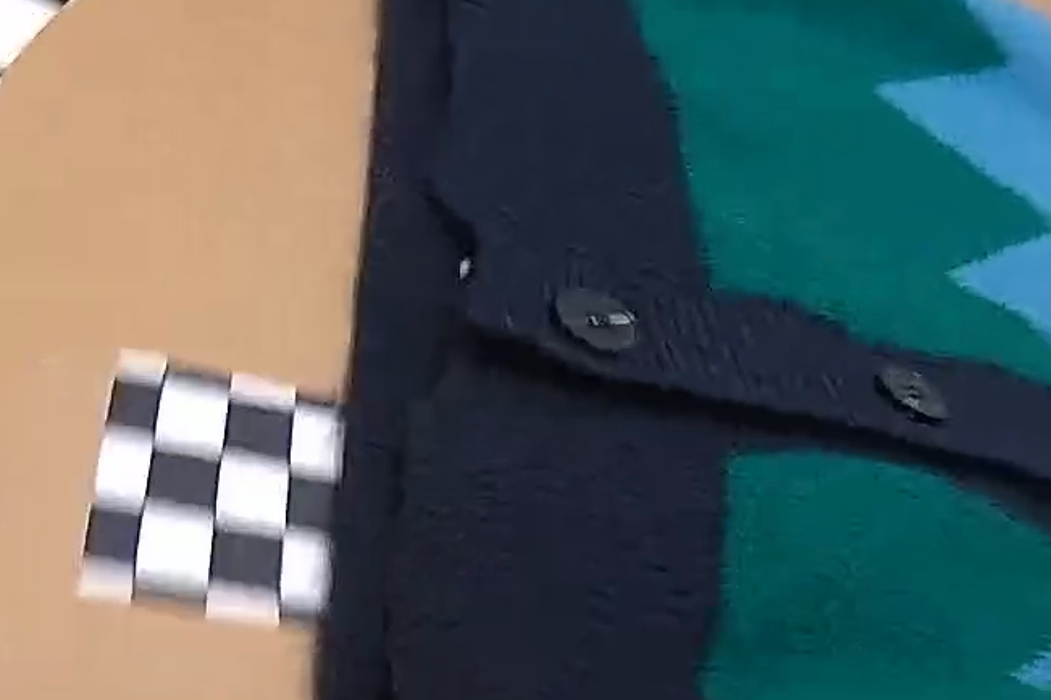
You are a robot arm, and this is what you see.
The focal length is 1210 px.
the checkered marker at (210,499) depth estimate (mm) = 213
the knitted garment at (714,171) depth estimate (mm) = 329
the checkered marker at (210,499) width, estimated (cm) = 4
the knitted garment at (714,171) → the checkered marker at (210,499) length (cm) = 18
